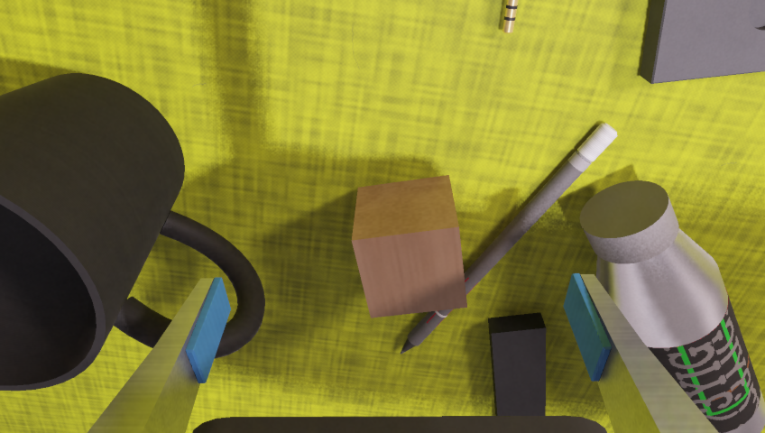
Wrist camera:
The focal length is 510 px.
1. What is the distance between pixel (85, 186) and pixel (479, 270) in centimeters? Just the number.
15.0
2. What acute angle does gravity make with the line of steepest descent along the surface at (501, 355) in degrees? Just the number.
90
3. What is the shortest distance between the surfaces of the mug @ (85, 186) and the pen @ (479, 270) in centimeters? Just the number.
8.1
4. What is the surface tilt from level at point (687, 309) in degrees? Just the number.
22
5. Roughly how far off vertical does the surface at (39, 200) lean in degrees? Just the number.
4
